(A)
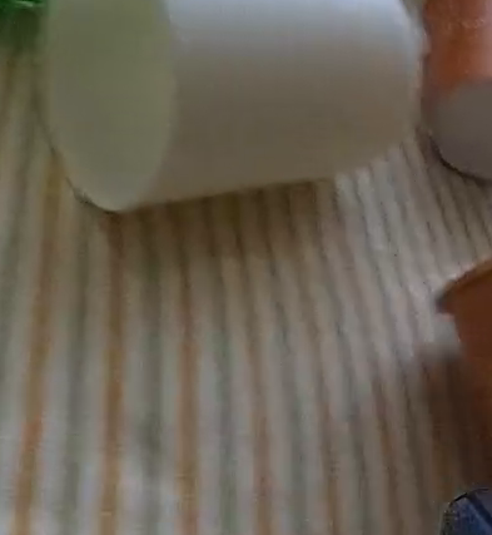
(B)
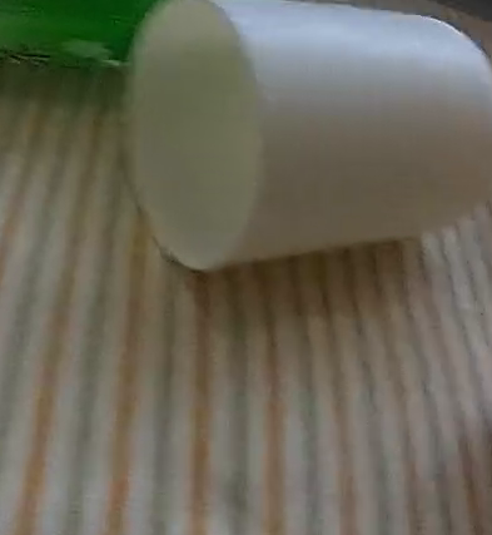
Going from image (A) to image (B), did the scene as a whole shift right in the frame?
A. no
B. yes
B
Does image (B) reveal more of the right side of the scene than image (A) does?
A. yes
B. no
B
